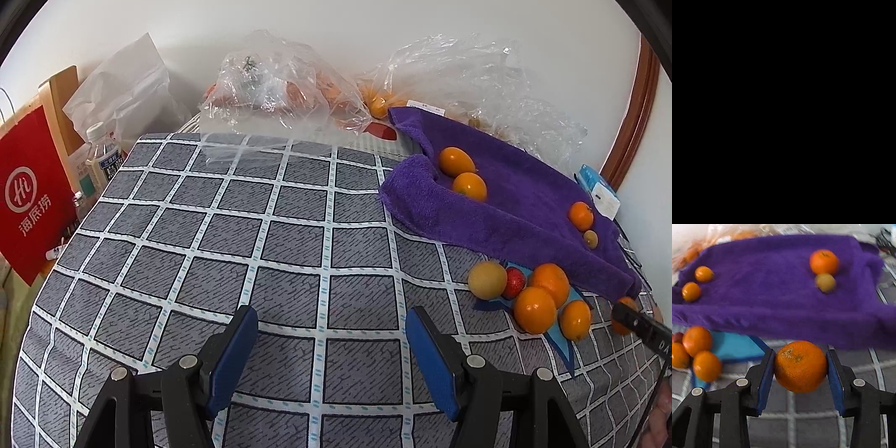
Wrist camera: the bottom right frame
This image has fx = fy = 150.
How wide must the gripper open to fit around the large orange at column 801, row 366, in cm? 3.5
How wide must the gripper open to fit around the small yellowish fruit at column 825, row 283, in cm? 2.3
Between the small yellowish fruit at column 825, row 283 and the large orange at column 801, row 366, which is nearer the lens? large orange
Between the purple towel at column 772, row 284 and the large orange at column 801, row 366, what's the distance, in cm? 15.8
Depth to the purple towel at column 772, row 284, please. Give it in cm. 22.3
